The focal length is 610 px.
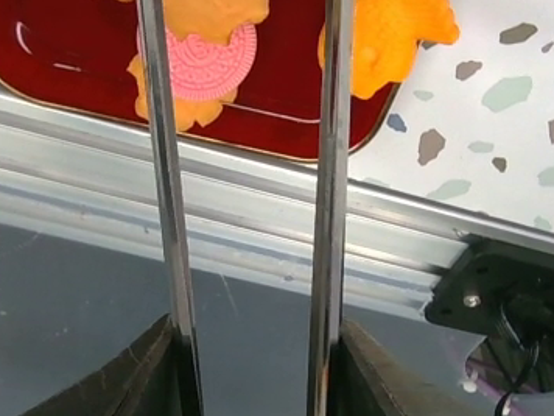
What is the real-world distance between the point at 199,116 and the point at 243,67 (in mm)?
31

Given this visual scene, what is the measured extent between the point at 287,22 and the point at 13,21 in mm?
109

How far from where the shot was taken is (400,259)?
1.131 feet

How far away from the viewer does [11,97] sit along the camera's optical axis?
0.28 m

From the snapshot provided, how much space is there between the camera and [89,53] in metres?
0.26

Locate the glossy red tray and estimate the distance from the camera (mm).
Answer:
(50,28), 251 mm

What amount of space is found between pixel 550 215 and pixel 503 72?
0.09 metres

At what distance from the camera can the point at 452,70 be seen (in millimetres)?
262

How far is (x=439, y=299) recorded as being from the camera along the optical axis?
0.35 metres

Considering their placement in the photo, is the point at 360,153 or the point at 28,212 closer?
the point at 360,153

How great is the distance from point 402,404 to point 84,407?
46 mm

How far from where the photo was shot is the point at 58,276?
0.37 m

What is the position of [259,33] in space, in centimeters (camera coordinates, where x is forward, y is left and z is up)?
(24.8, 0.7, 6.9)

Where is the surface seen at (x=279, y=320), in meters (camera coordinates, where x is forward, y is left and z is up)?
(0.385, -0.001, -0.071)

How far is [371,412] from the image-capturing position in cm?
9.0

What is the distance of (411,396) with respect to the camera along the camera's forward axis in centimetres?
9.2

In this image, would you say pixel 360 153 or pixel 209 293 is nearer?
pixel 360 153

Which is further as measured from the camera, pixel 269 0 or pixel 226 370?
pixel 226 370
